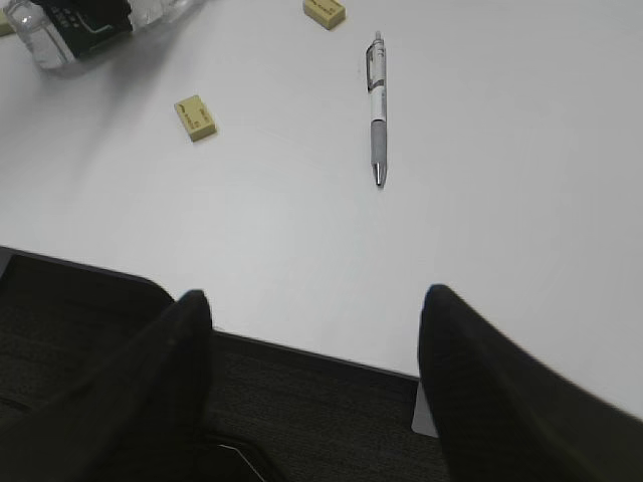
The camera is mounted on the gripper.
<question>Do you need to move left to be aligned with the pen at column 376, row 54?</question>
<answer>No.</answer>
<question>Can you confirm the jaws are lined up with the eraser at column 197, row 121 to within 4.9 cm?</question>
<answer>No.</answer>
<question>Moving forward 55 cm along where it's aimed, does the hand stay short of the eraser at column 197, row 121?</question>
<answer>No.</answer>
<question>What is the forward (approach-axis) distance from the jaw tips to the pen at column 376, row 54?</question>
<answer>13.0 in.</answer>
